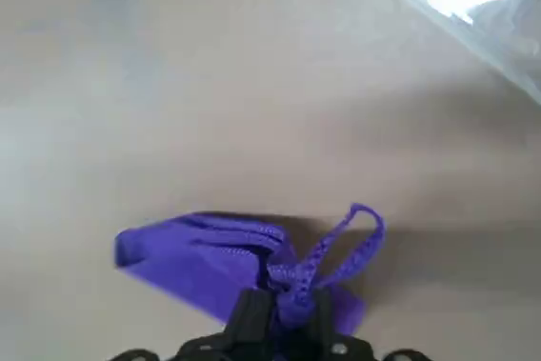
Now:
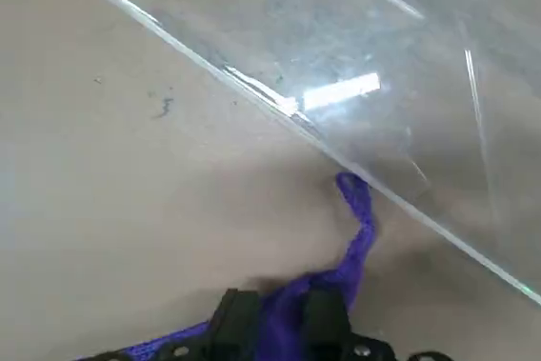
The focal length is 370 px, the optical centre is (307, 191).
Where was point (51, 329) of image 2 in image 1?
[189, 182]
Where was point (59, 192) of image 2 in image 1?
[194, 67]
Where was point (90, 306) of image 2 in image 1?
[217, 165]
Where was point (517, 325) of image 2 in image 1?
out of view
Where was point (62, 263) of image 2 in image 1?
[196, 128]
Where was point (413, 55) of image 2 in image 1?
out of view
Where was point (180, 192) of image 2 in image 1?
[292, 67]
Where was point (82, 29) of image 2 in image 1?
out of view
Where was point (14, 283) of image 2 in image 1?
[163, 143]
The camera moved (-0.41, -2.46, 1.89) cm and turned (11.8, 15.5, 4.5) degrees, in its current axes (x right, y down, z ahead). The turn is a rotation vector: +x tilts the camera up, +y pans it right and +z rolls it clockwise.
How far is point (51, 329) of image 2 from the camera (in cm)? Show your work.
Same point in image 1: (189, 182)
Lens distortion: small
Corrected for the turn = (189, 182) rotated by (-11.8, -15.5, -4.5) degrees = (64, 279)
Shift in y = 279 - 329 = -50 px
Pixels from centre = 279 - 191 = 88 px
Depth = (focal length * move down - pixels from centre * move ahead) / shift = (370 * (-2.46) - 88 * 1.89) / (-50) = (-910.2 - 166.32) / (-50) = -1076.52 / (-50) = 21.5 cm
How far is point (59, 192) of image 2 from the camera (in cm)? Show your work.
Same point in image 1: (194, 67)
Lens distortion: small
Corrected for the turn = (194, 67) rotated by (-11.8, -15.5, -4.5) degrees = (72, 151)
Shift in y = 151 - 192 = -41 px
Pixels from centre = 151 - 191 = -40 px
Depth = (focal length * move down - pixels from centre * move ahead) / shift = (370 * (-2.46) - (-40) * 1.89) / (-41) = (-910.2 - (-75.6)) / (-41) = -834.6 / (-41) = 20.4 cm
